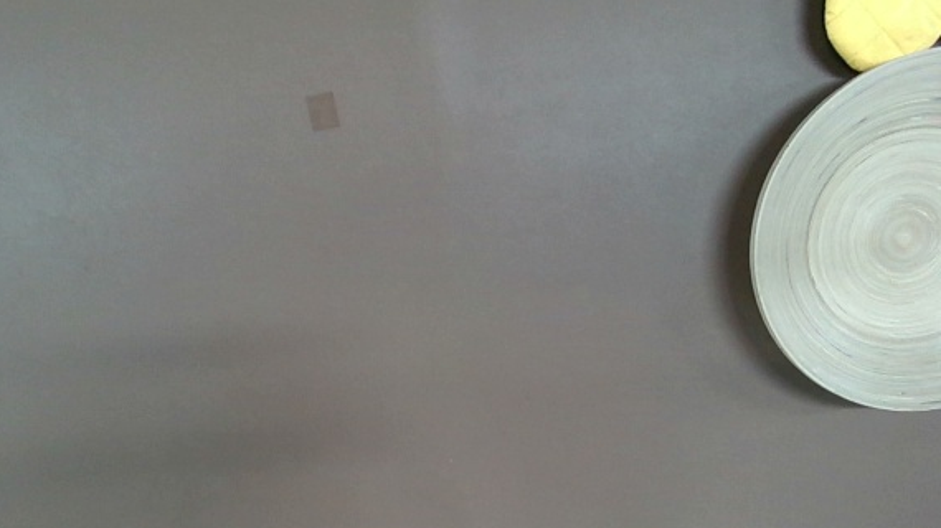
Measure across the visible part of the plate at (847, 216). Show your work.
Physical size ≈ 26.3 cm
Edges: (846, 84), (846, 398)
Apparent size = 398 - 84 = 314 px
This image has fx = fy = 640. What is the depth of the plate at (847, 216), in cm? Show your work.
Depth = focal length × physical size / apparent size = 640 × 26.3 / 314 = 53.6 cm
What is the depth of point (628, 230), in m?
0.559
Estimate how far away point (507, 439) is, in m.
0.590
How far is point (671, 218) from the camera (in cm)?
55.7
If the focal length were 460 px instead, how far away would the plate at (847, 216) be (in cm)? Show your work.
Depth = focal length × physical size / apparent size = 460 × 26.3 / 314 = 38.5 cm
